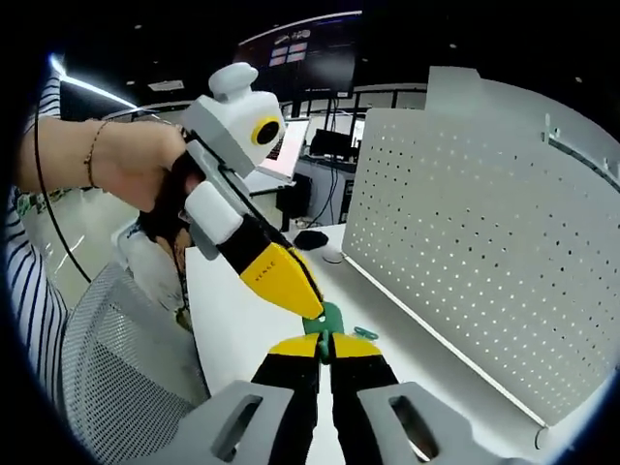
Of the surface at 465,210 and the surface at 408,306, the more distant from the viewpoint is the surface at 408,306.
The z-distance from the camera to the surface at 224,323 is 0.29 metres.
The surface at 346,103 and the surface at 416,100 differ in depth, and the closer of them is the surface at 416,100.
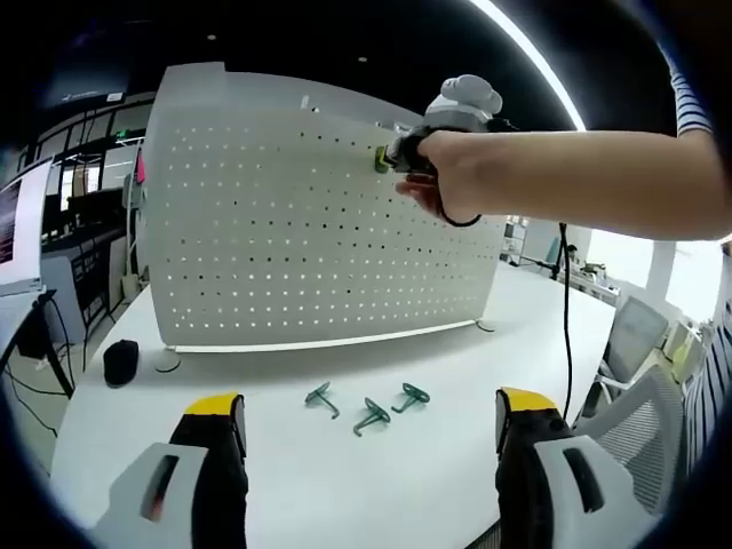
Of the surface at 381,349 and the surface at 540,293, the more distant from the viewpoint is the surface at 540,293.
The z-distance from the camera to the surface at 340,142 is 0.31 metres.
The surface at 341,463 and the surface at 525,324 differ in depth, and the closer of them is the surface at 341,463.
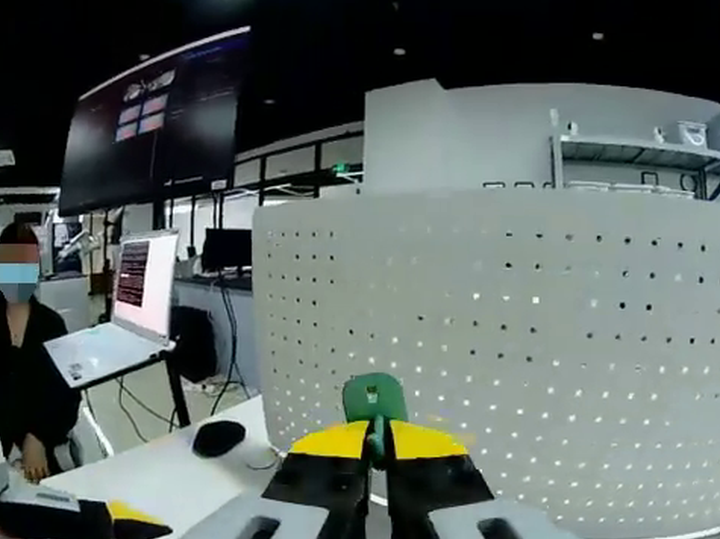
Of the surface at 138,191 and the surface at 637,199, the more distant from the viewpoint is the surface at 138,191.
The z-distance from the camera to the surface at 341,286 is 0.34 metres.
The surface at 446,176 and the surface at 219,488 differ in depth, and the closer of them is the surface at 219,488.
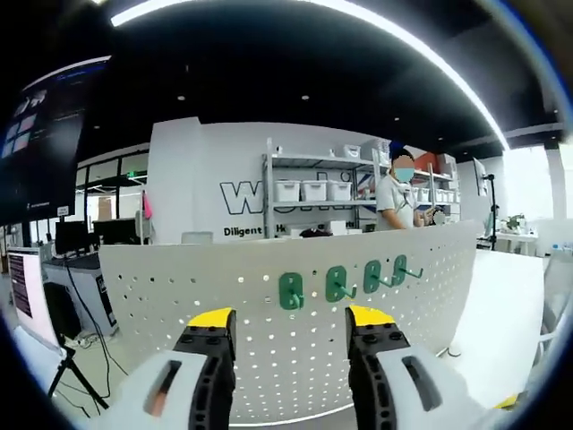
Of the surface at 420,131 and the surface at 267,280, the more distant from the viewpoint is the surface at 420,131.
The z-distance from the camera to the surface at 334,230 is 2.52 metres.
